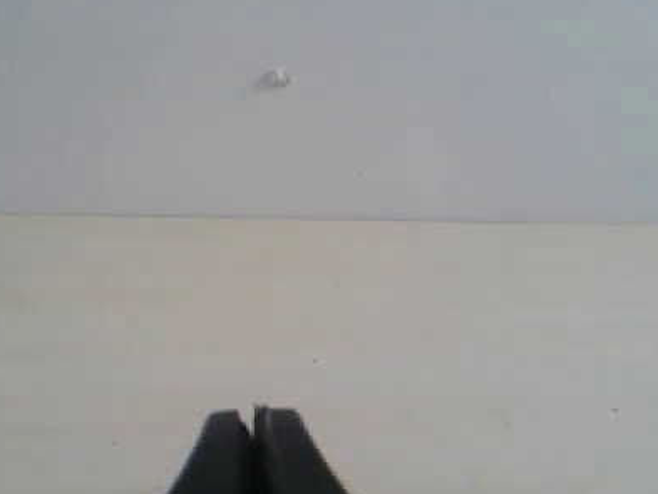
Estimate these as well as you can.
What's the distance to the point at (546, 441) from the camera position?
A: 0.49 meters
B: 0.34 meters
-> A
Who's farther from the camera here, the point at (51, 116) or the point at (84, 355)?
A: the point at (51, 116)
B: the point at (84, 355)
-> A
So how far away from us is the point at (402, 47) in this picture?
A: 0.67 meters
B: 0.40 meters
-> A
